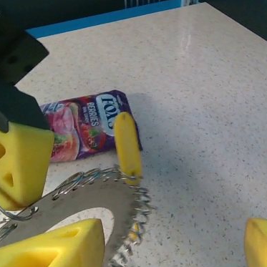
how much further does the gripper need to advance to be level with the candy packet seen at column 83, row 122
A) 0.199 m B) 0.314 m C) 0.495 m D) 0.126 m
B)
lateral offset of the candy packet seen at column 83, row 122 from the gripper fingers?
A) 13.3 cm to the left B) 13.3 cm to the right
A)
